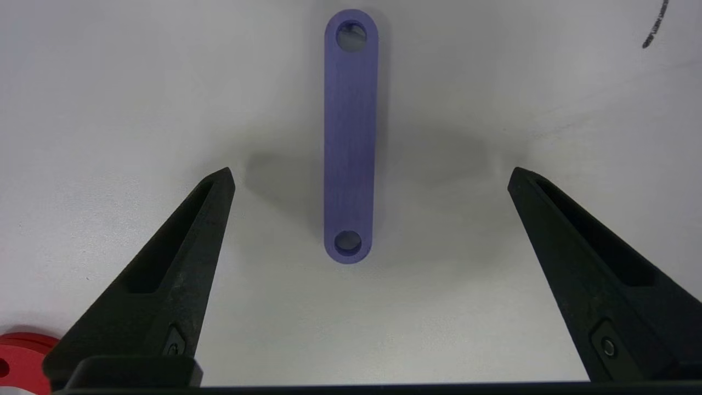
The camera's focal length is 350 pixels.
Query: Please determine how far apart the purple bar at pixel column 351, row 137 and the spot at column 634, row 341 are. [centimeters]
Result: 9.1 centimeters
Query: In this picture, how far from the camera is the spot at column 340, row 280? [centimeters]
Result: 14.3 centimeters
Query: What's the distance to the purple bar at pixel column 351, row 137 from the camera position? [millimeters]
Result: 123 millimeters
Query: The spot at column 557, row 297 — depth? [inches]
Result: 3.7 inches
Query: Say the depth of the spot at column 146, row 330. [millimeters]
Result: 66 millimeters
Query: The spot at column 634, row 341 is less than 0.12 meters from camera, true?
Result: yes
